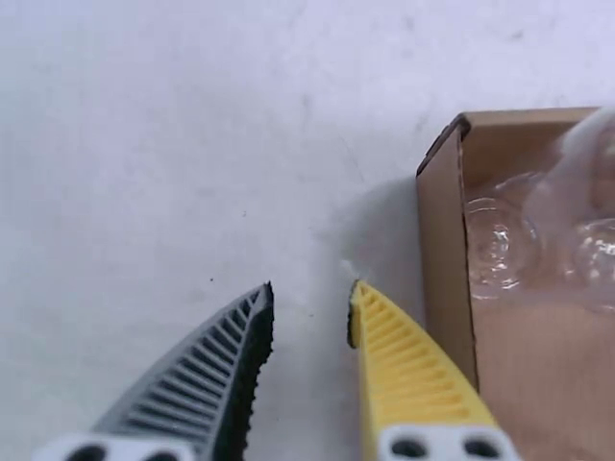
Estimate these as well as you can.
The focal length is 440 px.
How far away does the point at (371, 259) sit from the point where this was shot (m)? Roughly 0.155 m
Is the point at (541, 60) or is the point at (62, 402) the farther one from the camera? The point at (541, 60)
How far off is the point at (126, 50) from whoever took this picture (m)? Roughly 0.162 m
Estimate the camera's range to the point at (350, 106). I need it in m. Roughly 0.163 m
